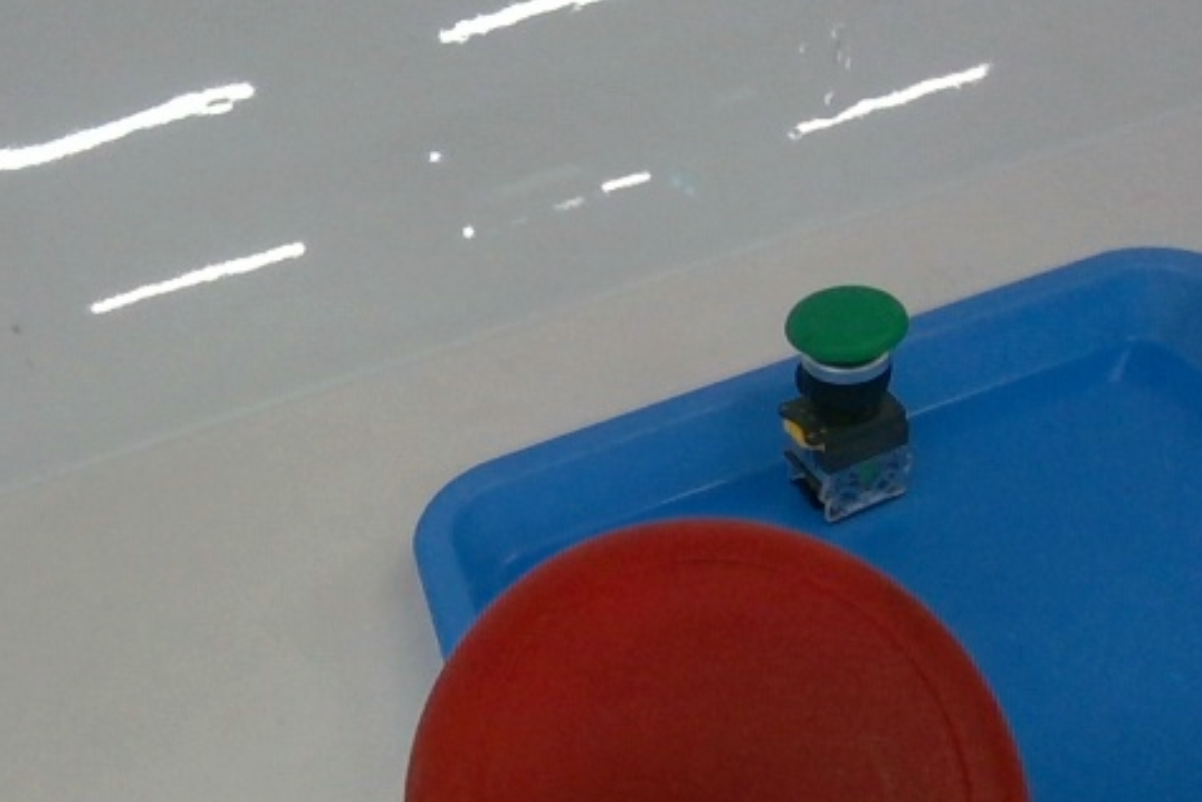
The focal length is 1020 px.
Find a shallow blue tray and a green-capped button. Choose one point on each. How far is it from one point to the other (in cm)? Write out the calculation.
Shallow blue tray: pixel (1132, 514), depth ≈ 34.5 cm
Green-capped button: pixel (846, 325), depth ≈ 32.2 cm
Gap in the image plane ≈ 12.0 cm
Depth gap = 34.5 - 32.2 = 2.3 cm
Distance = sqrt(gap in the image plane^2 + depth gap^2) = sqrt(12.0^2 + 2.3^2) = 12.2 cm
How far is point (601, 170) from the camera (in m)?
0.501
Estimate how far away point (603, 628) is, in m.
0.066
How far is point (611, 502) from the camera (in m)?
0.380
